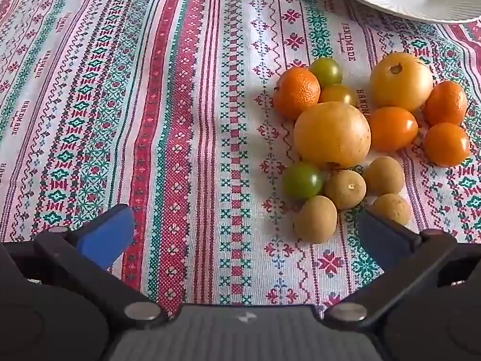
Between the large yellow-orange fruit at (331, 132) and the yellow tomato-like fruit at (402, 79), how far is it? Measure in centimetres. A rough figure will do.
Roughly 8 cm in a straight line.
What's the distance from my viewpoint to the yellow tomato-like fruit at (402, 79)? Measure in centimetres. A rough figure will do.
Depth: 24 cm.
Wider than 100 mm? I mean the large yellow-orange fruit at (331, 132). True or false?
false
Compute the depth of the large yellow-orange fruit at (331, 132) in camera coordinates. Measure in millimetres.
Close to 211 mm.
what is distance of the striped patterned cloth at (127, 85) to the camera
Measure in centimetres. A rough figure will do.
The camera is 29 cm from the striped patterned cloth at (127, 85).
